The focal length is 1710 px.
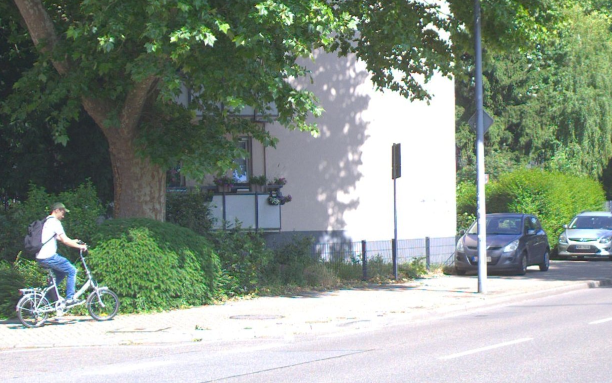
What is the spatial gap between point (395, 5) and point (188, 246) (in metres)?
8.24

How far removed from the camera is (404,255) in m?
44.0

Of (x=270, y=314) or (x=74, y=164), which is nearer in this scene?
(x=270, y=314)

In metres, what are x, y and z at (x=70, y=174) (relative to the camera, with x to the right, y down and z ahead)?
(-4.74, -0.33, 34.46)

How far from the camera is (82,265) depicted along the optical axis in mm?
25479

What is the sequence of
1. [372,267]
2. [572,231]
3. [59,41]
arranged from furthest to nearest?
[572,231], [372,267], [59,41]

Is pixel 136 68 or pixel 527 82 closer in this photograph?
pixel 136 68

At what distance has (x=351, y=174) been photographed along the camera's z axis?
43.7 metres

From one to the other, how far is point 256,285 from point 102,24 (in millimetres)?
5366

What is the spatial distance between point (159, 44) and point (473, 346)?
737 cm

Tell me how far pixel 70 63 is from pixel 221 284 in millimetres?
4701

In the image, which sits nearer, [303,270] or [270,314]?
[270,314]

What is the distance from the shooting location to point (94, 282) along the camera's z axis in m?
25.7

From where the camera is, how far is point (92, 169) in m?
33.7

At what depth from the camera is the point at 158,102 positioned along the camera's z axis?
100 feet

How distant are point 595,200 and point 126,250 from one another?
33385 millimetres

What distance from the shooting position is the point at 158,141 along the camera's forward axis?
2956 cm

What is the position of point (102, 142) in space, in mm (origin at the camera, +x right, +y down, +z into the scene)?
(-3968, -947, 33411)

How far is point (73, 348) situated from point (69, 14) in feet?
32.4

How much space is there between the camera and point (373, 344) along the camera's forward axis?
69.0ft

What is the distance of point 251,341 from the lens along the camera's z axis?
22529 millimetres

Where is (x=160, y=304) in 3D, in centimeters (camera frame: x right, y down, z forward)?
(-229, 177, 2699)

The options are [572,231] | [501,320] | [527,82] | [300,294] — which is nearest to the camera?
[501,320]
